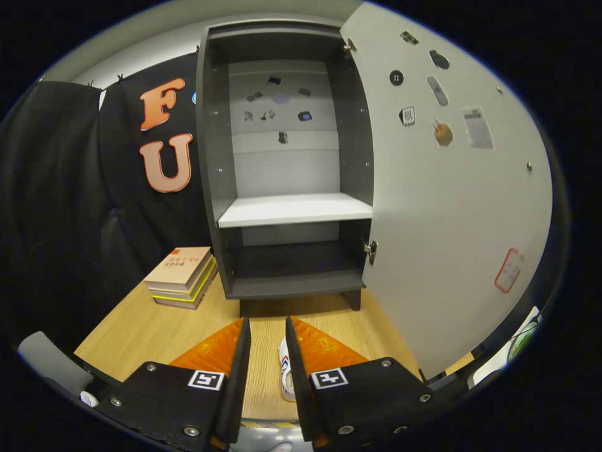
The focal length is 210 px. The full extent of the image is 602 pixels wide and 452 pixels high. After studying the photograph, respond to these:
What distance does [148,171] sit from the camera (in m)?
0.729

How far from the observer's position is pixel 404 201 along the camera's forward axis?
0.321m

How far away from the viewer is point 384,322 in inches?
17.35

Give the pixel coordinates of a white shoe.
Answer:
(286, 370)

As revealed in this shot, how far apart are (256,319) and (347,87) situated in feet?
2.566

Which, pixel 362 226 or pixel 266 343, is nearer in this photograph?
pixel 266 343

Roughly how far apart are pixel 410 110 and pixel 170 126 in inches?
34.97

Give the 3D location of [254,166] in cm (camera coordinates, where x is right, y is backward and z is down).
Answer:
(-14.8, -63.7, -22.8)

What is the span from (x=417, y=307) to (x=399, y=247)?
0.422ft

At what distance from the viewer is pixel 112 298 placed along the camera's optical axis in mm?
673

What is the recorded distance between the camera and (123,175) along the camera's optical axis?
2.333 feet

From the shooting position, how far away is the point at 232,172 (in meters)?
0.581

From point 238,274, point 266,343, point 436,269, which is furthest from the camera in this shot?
point 238,274

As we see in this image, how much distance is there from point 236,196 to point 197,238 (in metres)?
0.393

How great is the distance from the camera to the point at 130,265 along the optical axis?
80.3 centimetres

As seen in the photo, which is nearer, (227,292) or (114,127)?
(227,292)

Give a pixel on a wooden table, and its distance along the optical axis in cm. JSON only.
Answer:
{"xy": [138, 326], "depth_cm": 38.0}

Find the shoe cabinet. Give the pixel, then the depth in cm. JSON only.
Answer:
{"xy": [295, 209], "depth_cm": 46.2}

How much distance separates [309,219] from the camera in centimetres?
41.5

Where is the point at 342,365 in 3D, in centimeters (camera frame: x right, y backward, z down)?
(2.4, -7.8, 7.8)
